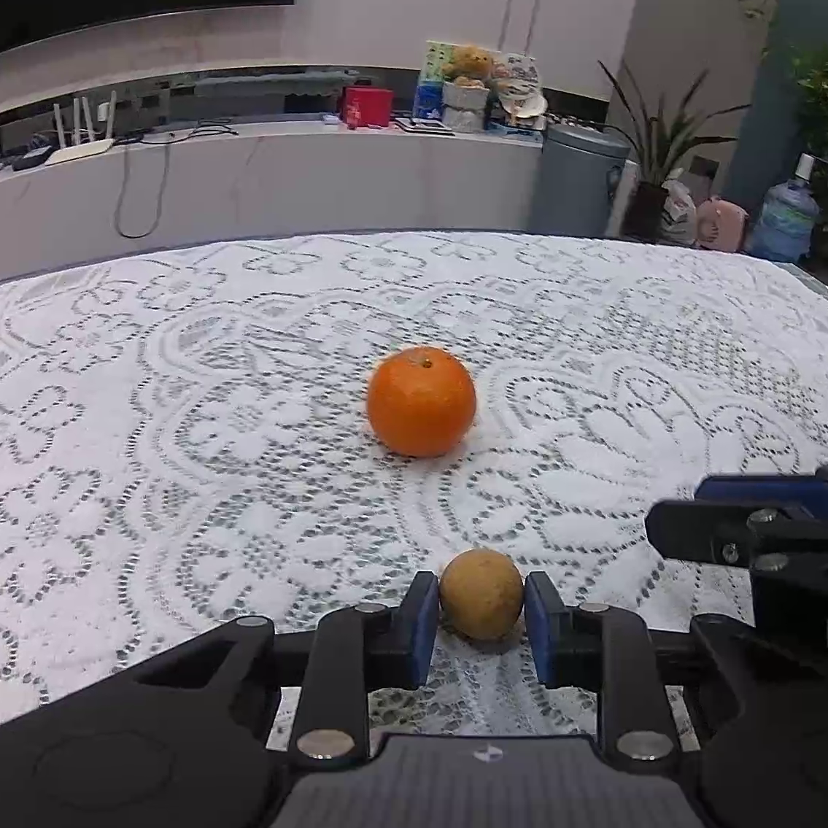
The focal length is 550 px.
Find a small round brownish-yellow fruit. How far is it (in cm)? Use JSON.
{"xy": [482, 593], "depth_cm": 14.6}
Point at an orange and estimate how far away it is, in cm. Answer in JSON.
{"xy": [421, 395], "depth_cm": 19.9}
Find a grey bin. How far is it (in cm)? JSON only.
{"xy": [579, 171], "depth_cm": 139.6}
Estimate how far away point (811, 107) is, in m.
1.906
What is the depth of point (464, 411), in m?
0.209
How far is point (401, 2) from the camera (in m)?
1.228
